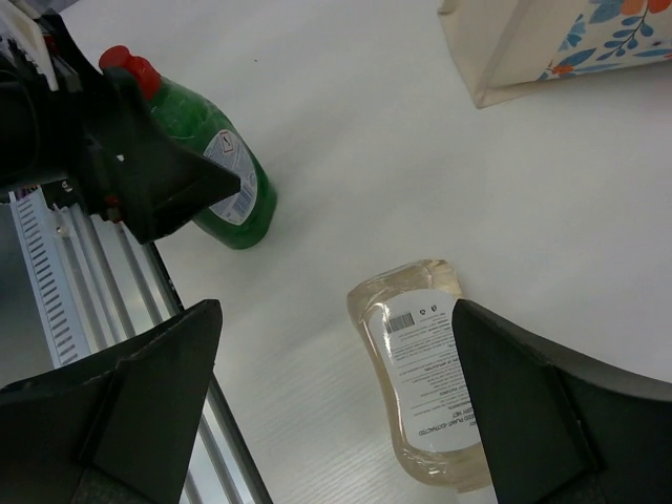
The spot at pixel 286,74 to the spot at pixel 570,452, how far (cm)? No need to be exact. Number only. 51
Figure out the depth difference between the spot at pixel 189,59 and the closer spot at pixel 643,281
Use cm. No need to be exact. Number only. 22
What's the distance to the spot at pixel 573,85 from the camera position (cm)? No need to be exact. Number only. 41
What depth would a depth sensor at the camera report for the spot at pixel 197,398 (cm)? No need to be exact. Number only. 13
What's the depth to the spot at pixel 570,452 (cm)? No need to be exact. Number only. 7
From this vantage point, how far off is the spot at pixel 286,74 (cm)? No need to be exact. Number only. 50
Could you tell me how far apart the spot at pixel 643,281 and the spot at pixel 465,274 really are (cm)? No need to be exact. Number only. 14
